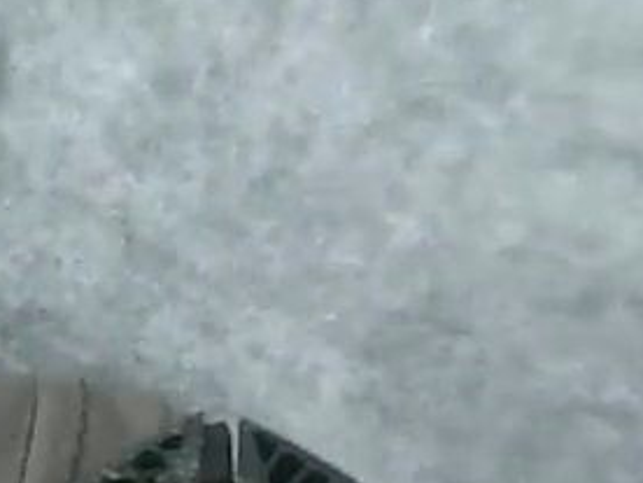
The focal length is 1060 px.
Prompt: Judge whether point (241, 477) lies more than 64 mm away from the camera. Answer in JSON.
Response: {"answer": true}

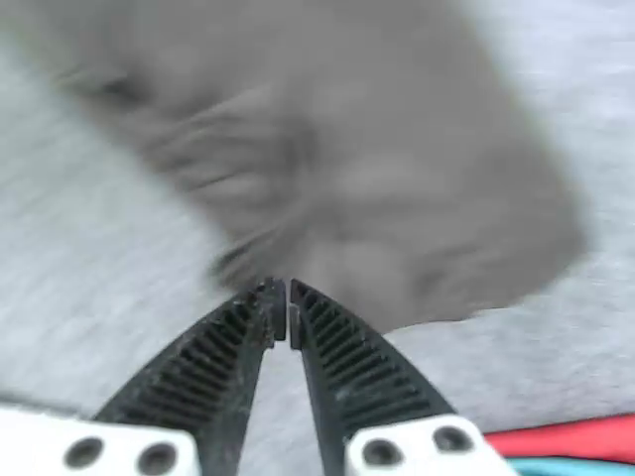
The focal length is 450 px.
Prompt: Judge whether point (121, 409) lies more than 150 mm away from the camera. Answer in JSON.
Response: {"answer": false}

